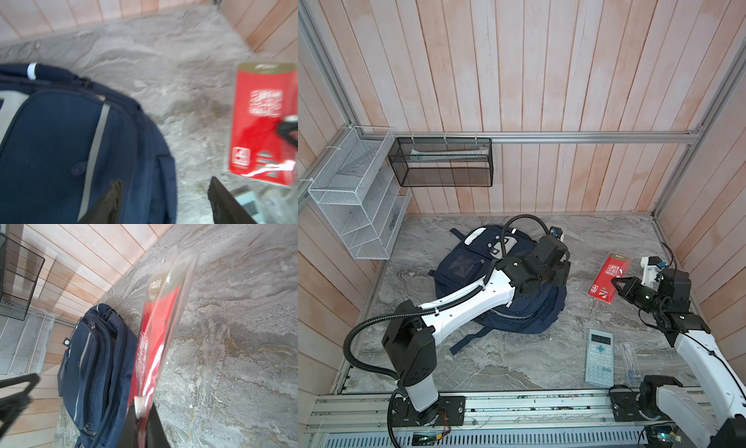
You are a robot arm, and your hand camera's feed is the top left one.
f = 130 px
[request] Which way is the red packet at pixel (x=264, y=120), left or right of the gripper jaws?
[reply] Right, as far as I can tell.
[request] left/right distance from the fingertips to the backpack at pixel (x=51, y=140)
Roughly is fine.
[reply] My estimate is 6 in to the left.
